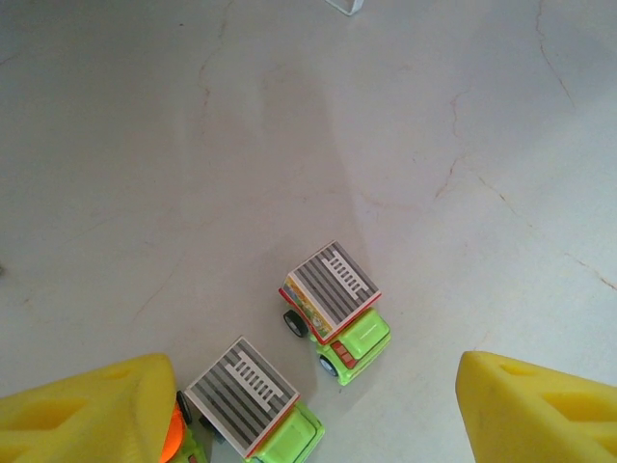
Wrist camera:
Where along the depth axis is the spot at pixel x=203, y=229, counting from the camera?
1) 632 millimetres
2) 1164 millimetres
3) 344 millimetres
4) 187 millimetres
4
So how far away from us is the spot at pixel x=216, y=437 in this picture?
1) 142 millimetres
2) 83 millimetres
1
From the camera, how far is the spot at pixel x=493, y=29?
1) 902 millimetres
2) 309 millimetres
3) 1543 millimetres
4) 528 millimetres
2
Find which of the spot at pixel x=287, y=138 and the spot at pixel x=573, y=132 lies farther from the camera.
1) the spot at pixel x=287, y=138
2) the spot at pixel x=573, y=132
2
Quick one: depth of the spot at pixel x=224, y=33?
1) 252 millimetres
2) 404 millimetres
1
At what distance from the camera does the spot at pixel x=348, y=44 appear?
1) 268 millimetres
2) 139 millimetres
1
